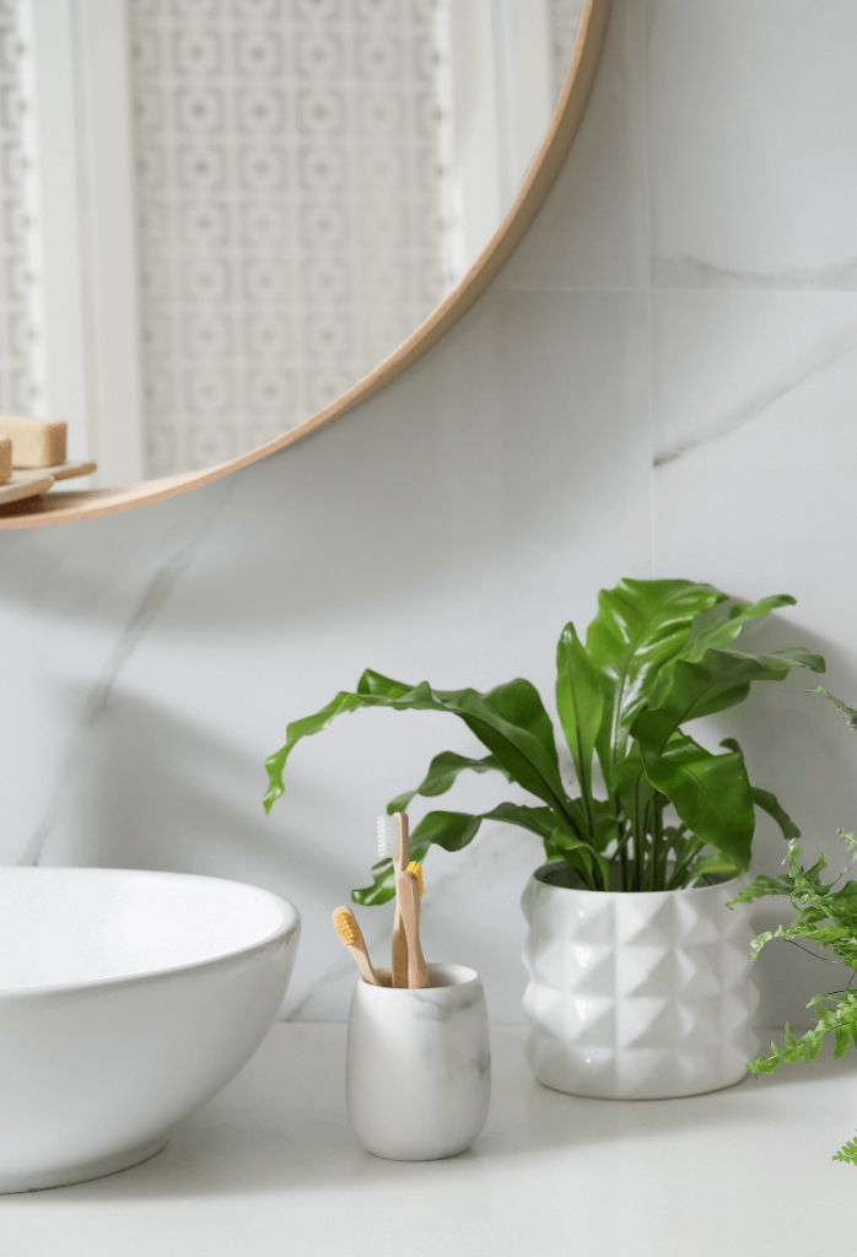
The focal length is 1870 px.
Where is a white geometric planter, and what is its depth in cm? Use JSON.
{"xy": [637, 990], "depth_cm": 111.0}
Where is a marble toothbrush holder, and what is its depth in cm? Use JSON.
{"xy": [419, 1064], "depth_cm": 103.2}
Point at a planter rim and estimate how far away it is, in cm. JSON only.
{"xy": [629, 893], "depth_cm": 111.4}
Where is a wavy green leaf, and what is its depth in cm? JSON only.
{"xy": [480, 713], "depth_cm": 111.2}
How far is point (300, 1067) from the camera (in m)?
1.201
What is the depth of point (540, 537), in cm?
124.3
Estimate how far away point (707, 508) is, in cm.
122.8
